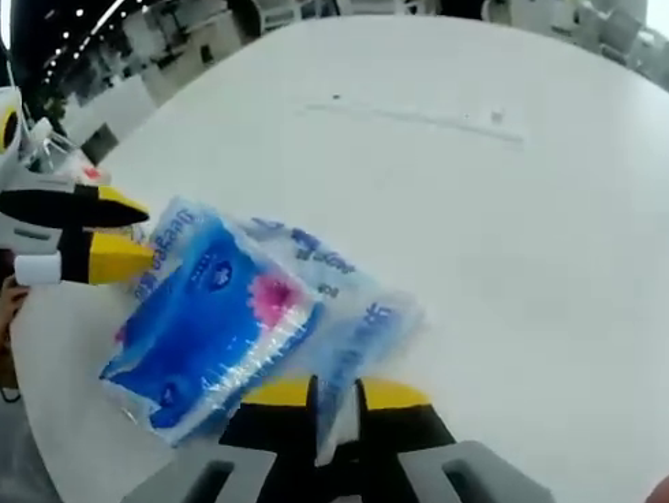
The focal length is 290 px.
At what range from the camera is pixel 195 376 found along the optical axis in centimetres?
14.0

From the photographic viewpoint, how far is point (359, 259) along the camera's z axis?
19.6 centimetres

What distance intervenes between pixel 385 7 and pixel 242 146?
2.183 metres

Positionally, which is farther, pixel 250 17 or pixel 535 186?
pixel 250 17

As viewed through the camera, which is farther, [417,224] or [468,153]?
[468,153]

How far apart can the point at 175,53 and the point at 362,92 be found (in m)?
5.732

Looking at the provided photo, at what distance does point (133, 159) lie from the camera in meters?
0.407

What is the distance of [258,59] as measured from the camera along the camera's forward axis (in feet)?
1.808

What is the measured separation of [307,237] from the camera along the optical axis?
205mm

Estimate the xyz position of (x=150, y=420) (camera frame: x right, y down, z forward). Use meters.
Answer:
(-0.107, 0.098, 0.122)

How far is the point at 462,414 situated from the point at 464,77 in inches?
15.62

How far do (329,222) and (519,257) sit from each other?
14.2 centimetres

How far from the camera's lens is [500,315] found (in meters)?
0.152

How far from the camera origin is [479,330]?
0.495 feet

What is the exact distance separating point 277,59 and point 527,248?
588mm

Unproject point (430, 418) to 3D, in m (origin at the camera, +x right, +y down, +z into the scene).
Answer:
(0.027, 0.048, 0.069)

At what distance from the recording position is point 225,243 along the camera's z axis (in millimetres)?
146

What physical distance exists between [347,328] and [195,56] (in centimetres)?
558.5

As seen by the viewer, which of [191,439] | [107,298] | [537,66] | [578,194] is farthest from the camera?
[537,66]

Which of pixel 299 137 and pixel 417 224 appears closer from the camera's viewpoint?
pixel 417 224

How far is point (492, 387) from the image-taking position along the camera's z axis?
131mm

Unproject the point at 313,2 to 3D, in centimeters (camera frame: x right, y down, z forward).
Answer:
(-21.2, -253.9, 213.2)

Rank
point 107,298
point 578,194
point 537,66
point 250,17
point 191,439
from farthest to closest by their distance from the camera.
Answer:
1. point 250,17
2. point 537,66
3. point 107,298
4. point 578,194
5. point 191,439
